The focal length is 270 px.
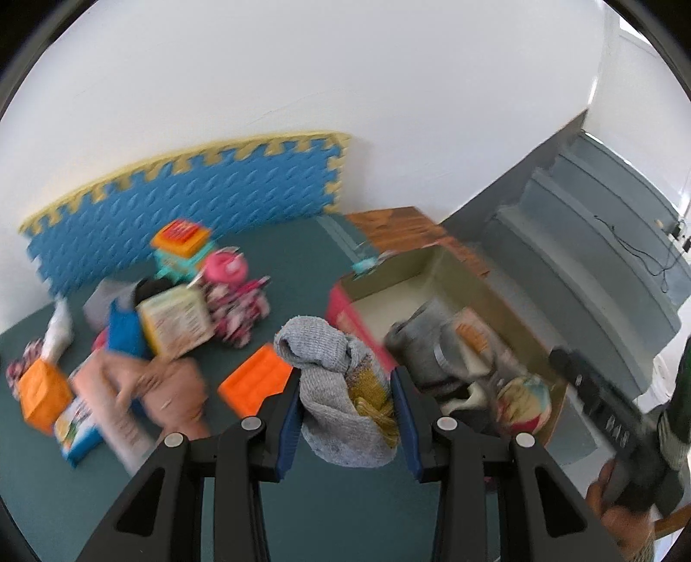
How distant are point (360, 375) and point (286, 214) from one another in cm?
39.5

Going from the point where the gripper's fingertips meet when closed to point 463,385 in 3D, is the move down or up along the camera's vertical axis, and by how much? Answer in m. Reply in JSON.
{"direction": "down", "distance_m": 0.040}

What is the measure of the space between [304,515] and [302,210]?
446 mm

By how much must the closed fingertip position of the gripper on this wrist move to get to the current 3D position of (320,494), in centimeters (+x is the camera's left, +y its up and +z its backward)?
(2.3, -12.5, -4.7)

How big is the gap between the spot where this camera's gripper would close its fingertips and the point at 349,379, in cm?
2.1

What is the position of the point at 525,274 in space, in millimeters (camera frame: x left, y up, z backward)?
(-676, 103, -854)

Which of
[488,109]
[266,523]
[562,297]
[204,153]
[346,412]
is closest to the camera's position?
[346,412]

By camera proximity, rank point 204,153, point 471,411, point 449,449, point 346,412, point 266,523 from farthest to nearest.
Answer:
point 204,153 > point 471,411 > point 266,523 > point 346,412 > point 449,449

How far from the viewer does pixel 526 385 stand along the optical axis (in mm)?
206

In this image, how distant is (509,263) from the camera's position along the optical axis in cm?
90.0

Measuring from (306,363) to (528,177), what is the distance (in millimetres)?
1208

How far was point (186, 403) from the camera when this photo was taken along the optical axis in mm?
169

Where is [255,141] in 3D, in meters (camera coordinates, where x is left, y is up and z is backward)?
(0.135, 0.233, -0.318)

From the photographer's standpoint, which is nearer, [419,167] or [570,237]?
[419,167]

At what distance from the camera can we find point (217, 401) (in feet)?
0.696

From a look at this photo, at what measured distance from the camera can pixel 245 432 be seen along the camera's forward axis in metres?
0.071

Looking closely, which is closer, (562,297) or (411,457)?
(411,457)

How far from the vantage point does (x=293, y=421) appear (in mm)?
85

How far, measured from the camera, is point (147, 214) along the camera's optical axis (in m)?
0.298

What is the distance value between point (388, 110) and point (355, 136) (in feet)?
0.286

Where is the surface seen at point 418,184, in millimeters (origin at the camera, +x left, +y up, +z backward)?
(-171, 287, -591)

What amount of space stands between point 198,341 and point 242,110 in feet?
1.071

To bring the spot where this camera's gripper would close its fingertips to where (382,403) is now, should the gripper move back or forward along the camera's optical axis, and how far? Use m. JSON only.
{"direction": "back", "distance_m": 0.022}

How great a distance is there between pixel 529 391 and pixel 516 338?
97 millimetres

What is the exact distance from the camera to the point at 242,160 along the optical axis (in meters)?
0.330

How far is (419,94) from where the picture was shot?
0.399m

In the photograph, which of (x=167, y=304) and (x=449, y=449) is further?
(x=167, y=304)
